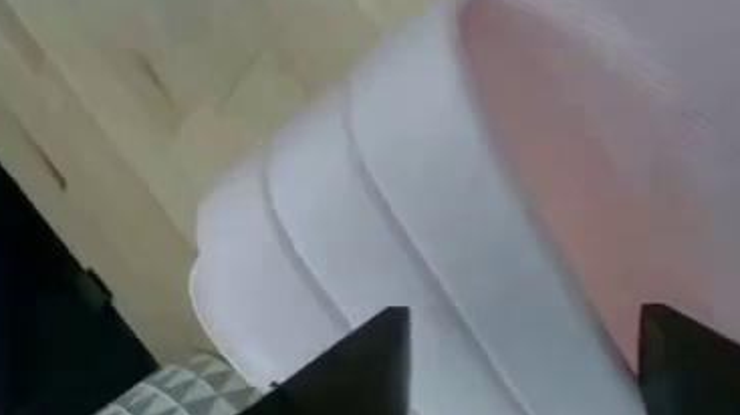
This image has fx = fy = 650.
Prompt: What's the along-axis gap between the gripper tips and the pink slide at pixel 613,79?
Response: In the pointing direction, the distance still to close between the jaws and the pink slide at pixel 613,79 is 20 mm.

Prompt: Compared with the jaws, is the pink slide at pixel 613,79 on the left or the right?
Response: To bring the tool in line with the pink slide at pixel 613,79, nudge it right.

